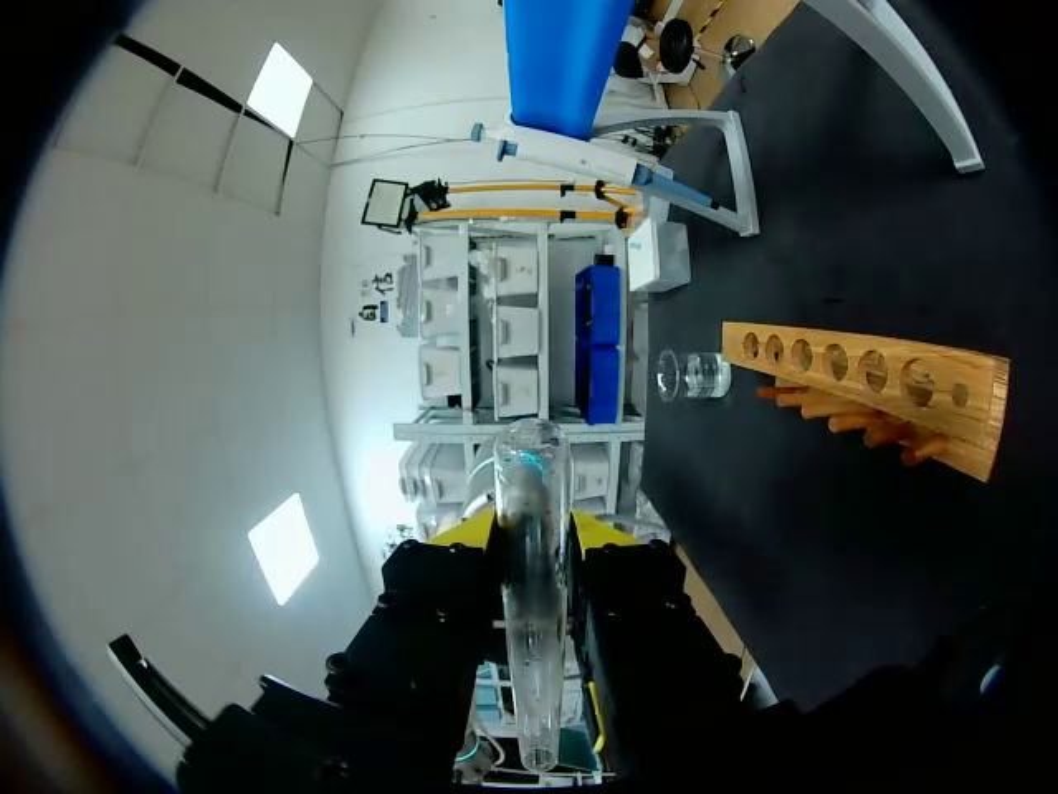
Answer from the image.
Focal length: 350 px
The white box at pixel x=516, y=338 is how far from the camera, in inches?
69.2
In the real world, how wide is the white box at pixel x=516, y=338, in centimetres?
22.7
